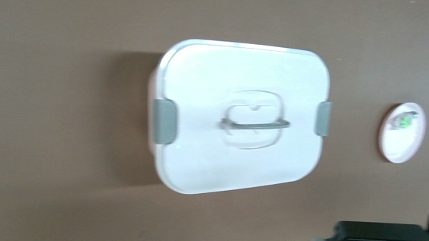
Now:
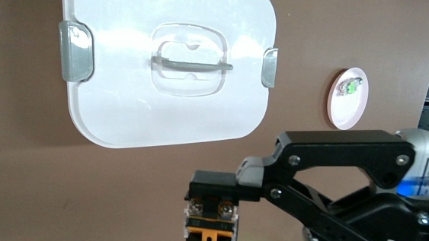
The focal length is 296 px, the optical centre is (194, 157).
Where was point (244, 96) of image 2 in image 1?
[299, 145]
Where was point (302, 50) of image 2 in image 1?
[353, 90]
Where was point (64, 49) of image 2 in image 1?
[155, 119]
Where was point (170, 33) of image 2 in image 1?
[237, 98]
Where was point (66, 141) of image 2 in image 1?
[144, 181]
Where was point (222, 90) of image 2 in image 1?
[279, 141]
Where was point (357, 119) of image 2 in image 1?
[413, 153]
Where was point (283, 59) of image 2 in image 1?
[335, 101]
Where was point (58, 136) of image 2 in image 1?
[137, 177]
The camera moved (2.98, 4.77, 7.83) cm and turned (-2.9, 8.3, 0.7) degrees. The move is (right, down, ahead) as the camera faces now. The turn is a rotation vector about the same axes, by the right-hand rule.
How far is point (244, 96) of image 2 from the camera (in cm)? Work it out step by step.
Match in image 1: (299, 145)
Lens distortion: small
Without the rotation = (299, 145) rotated by (2.9, -8.3, -0.7) degrees = (253, 130)
Disparity in y = 130 - 96 = 34 px
Pixels from centre = 130 - 157 = -27 px
Depth = (focal length * move down - pixels from centre * move ahead) / disparity = (296 * 4.77 - (-27) * 7.83) / 34 = (1411.92 - (-211.41)) / 34 = 1623.33 / 34 = 47.7 cm
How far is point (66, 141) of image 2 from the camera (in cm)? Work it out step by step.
Match in image 1: (144, 181)
Lens distortion: small
Without the rotation = (144, 181) rotated by (2.9, -8.3, -0.7) degrees = (99, 167)
Disparity in x = 99 - 66 = 33 px
Pixels from centre = 99 - 194 = -95 px
Depth = (focal length * move right - pixels from centre * move ahead) / disparity = (296 * 2.98 - (-95) * 7.83) / 33 = (882.08 - (-743.85)) / 33 = 1625.93 / 33 = 49.3 cm
